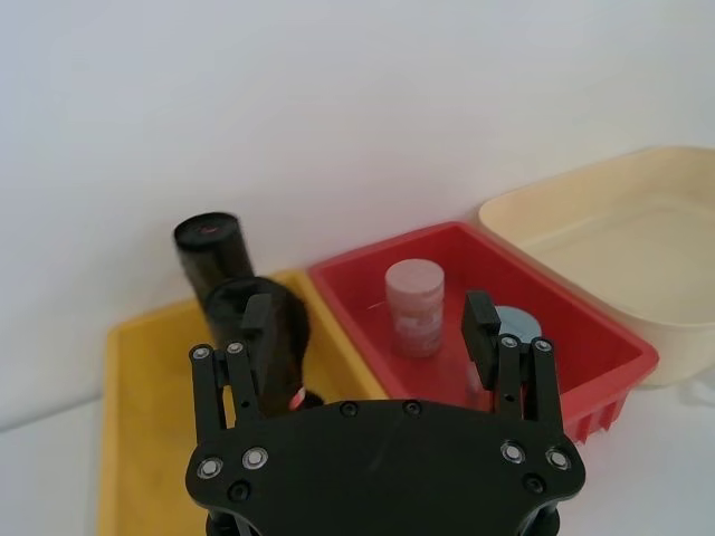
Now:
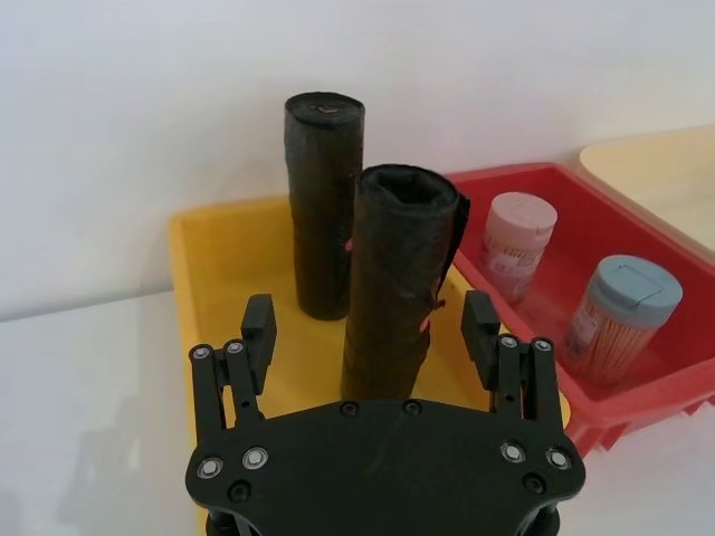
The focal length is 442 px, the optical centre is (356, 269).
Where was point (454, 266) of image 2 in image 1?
[348, 339]
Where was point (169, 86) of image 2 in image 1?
[84, 227]
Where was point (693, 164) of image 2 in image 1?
[598, 196]
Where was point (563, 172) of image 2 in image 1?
[465, 229]
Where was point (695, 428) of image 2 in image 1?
[592, 452]
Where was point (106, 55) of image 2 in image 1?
[25, 214]
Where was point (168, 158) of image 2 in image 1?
[95, 282]
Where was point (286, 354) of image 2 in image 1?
hidden
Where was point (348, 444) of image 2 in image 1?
on the gripper
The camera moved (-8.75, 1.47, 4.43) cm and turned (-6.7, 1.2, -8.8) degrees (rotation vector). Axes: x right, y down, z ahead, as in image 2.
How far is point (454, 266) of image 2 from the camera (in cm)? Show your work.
In image 1: (348, 339)
Lens distortion: small
Without the rotation = (348, 339) rotated by (6.7, -1.2, 8.8) degrees = (332, 284)
Shift in x = 332 − 454 = -122 px
Pixels from centre = 332 − 356 = -24 px
Depth = (focal length × move right − pixels from centre × move ahead) ÷ shift = (442 × (-8.75) − (-24) × 4.43) ÷ (-122) = (-3867.5 − (-106.32)) ÷ (-122) = -3761.18 ÷ (-122) = 30.8 cm
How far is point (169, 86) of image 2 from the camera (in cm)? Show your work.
In image 1: (84, 227)
Lens distortion: small
Without the rotation = (84, 227) rotated by (6.7, -1.2, 8.8) degrees = (78, 129)
Shift in x = 78 − 169 = -91 px
Pixels from centre = 78 − 356 = -278 px
Depth = (focal length × move right − pixels from centre × move ahead) ÷ shift = (442 × (-8.75) − (-278) × 4.43) ÷ (-91) = (-3867.5 − (-1231.54)) ÷ (-91) = -2635.96 ÷ (-91) = 29.0 cm
